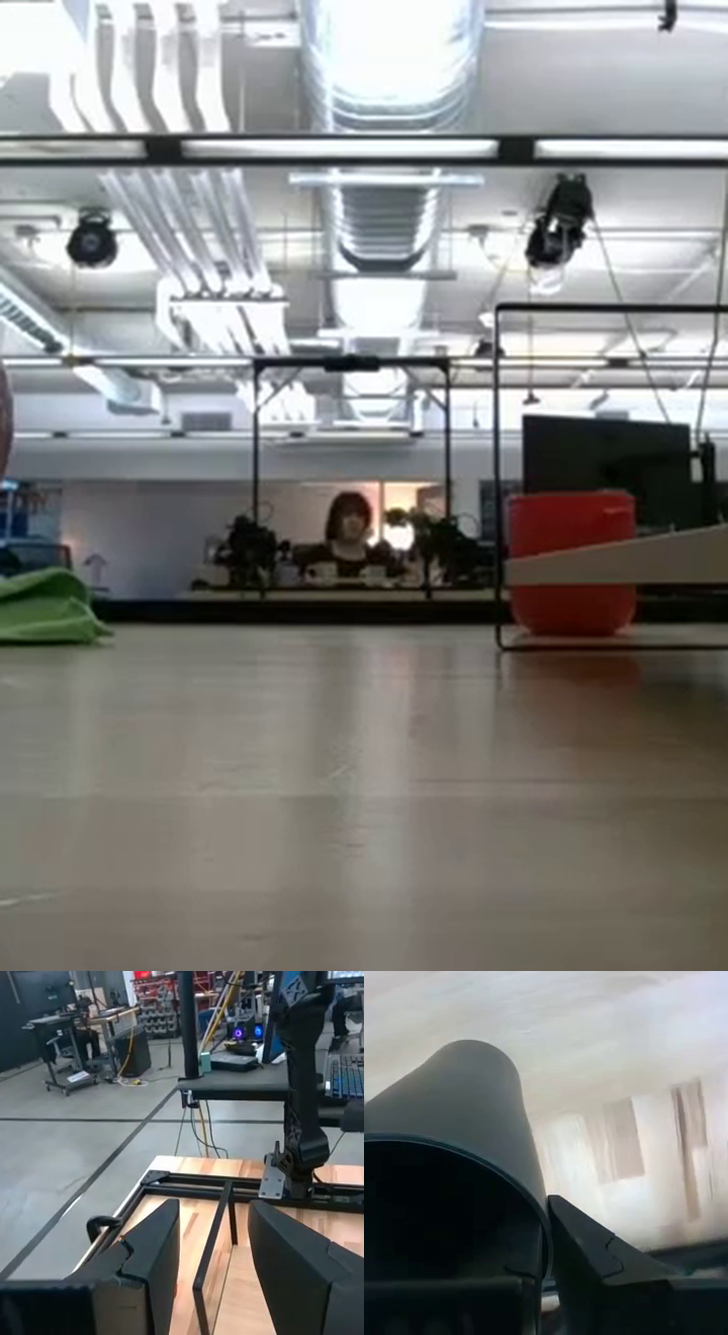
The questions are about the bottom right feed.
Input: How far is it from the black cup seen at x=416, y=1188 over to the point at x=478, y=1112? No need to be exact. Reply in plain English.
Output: About 68 millimeters, straight-line.
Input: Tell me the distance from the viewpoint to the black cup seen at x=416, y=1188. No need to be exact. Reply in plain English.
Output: Depth: 146 millimeters.
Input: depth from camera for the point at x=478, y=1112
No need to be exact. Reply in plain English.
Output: The point at x=478, y=1112 sits about 99 millimeters away.
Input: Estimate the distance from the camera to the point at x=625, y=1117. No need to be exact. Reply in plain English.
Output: Close to 304 millimeters.
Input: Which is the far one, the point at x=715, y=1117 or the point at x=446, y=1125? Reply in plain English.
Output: The point at x=715, y=1117 is the farther one.
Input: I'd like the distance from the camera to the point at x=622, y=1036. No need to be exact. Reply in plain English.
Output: It's 244 millimeters away.
